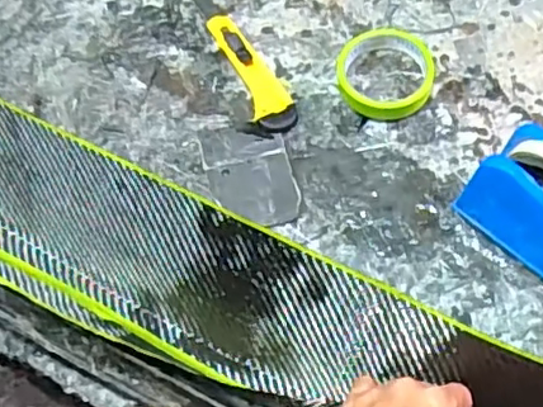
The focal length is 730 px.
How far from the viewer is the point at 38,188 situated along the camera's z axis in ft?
1.977

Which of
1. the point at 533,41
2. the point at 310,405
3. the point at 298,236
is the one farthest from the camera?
the point at 533,41

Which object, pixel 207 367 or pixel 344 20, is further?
pixel 344 20

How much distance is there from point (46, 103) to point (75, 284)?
20.1 cm

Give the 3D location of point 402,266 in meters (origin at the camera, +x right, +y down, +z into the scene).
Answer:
(0.112, 0.054, 0.614)

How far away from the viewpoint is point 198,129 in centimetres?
69.0

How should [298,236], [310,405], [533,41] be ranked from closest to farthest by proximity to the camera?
[310,405]
[298,236]
[533,41]

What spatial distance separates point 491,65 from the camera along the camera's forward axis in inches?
27.35

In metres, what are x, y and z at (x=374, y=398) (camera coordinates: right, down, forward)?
(0.063, 0.120, 0.440)

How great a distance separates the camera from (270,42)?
2.408 feet

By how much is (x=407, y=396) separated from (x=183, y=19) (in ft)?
1.561

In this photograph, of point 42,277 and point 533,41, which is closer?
point 42,277

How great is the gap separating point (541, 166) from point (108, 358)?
35.3 centimetres

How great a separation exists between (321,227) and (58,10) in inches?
14.18

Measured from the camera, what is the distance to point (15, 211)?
0.611 m

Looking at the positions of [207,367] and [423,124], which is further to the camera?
[423,124]

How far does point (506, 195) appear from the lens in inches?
22.28

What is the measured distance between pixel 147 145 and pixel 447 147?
0.902 feet

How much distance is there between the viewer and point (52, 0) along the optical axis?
775 mm

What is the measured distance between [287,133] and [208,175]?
0.082 meters

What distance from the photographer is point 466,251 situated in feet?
2.005

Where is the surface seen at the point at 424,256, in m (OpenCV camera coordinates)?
(0.131, 0.046, 0.615)

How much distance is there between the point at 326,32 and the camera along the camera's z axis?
733mm
